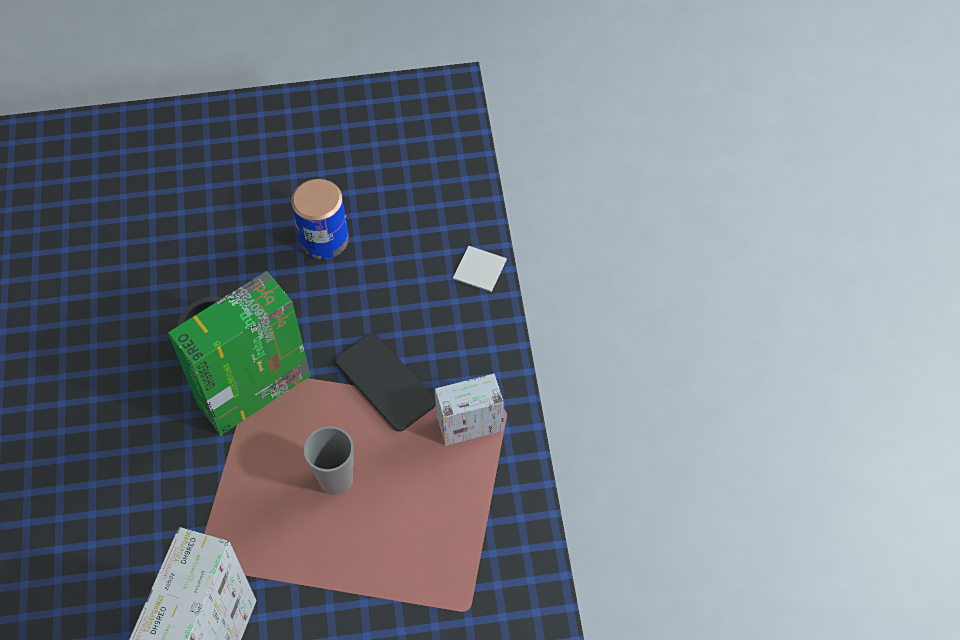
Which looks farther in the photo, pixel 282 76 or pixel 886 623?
pixel 282 76

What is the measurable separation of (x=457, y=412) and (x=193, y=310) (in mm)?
430

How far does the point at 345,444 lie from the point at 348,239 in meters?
0.381

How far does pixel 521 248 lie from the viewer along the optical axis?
2807 mm

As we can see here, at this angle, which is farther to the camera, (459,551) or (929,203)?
(929,203)

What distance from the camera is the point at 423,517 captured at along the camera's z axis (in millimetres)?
1837

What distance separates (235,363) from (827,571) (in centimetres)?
121.4

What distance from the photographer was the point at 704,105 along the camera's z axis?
9.830ft

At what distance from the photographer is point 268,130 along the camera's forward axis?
7.159 feet

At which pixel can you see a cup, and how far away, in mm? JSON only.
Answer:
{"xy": [331, 455], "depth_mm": 1852}

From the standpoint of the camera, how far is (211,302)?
6.443ft

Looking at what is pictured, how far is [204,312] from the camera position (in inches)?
69.52

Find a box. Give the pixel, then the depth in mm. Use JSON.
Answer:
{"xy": [242, 352], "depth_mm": 1784}

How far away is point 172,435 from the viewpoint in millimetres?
1905

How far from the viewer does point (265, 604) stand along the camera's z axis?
1.778 metres

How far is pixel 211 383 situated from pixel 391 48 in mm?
1487

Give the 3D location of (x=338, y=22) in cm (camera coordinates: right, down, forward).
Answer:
(-32.6, -68.6, 313.4)

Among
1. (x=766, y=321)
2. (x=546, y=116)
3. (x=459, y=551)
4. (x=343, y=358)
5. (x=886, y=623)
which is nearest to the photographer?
(x=459, y=551)

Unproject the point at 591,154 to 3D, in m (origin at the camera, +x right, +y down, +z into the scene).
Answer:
(0.240, -0.357, 2.930)
